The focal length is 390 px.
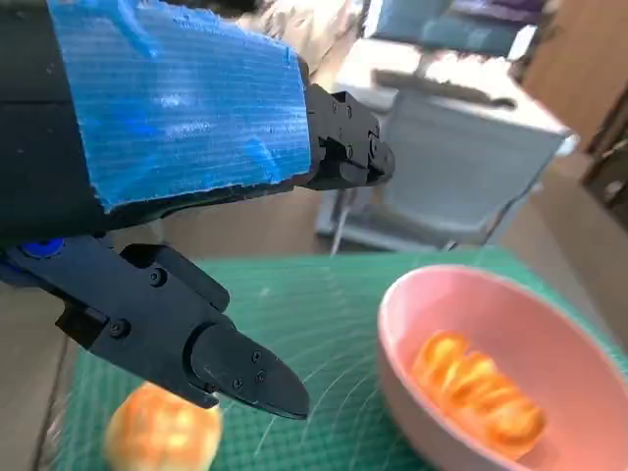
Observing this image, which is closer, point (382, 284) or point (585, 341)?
point (585, 341)

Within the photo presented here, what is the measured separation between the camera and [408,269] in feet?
1.663

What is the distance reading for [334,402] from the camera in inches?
12.96

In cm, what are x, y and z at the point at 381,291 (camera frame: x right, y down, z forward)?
(8.2, 6.4, 46.0)

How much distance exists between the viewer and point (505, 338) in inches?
14.58

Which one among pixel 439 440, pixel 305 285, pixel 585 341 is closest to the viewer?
pixel 439 440

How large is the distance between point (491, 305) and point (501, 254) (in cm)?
23.2

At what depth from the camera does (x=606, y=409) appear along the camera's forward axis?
284 millimetres

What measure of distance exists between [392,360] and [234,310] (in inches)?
7.59

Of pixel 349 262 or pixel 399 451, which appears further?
pixel 349 262

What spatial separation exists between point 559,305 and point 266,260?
386 mm

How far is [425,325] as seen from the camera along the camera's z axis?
0.370 metres

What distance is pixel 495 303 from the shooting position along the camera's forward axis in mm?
379

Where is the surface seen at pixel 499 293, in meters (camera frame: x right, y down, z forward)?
(0.184, 0.055, 0.377)

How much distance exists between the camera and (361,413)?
32.5 centimetres

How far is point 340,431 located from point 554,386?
0.619 feet

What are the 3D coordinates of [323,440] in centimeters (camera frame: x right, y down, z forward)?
(0.8, 15.9, 30.1)

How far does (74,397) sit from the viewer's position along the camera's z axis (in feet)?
0.947

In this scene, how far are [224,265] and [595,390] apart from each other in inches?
14.42

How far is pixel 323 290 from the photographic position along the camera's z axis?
44.3 cm

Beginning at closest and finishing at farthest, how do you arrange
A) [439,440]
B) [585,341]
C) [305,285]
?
[439,440] → [585,341] → [305,285]

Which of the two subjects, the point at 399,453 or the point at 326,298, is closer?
the point at 399,453

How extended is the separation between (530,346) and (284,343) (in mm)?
231
